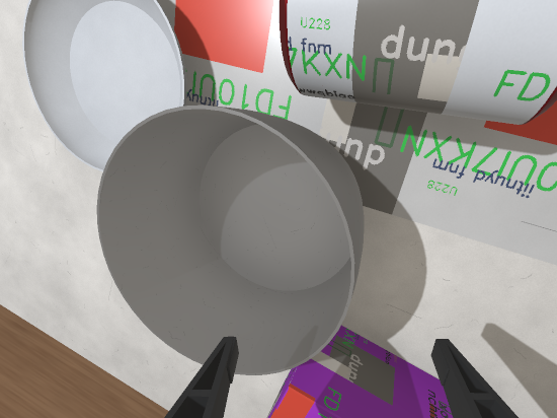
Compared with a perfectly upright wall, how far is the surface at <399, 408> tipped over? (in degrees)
0
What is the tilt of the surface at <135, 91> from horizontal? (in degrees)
0
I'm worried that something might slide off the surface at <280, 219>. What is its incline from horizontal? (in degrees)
0
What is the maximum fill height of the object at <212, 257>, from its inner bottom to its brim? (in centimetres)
8.0
